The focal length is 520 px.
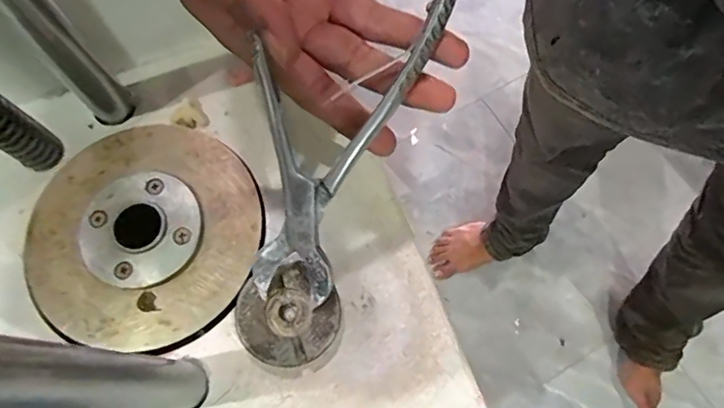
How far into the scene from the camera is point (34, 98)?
0.32 metres

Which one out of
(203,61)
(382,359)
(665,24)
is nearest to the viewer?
(382,359)

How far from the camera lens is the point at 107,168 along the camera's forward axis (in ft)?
1.01

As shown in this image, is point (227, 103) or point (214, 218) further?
point (227, 103)

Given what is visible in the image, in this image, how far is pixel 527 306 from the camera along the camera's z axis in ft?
3.47

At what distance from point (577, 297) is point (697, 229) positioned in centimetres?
40.6

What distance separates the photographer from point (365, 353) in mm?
273

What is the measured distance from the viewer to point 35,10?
0.27 m

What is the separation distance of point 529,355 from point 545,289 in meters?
0.14

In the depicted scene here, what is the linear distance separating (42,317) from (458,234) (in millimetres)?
882

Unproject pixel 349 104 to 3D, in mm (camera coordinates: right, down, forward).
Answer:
(-6, -48, 246)

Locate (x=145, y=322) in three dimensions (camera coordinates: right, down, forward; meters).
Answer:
(-0.115, 0.063, 0.274)

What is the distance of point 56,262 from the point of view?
0.29 m

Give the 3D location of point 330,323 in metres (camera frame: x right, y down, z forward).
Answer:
(-0.016, 0.062, 0.268)

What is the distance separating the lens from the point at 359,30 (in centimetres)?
24.5

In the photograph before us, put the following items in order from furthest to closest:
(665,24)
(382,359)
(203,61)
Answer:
(665,24)
(203,61)
(382,359)

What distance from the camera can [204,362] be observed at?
271mm

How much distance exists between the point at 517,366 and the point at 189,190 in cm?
89.9

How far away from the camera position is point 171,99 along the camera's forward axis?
0.33 m

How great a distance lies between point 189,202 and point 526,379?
2.983 ft

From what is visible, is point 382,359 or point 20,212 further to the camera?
point 20,212

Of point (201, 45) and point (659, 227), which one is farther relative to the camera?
point (659, 227)

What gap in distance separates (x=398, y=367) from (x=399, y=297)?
0.122 feet
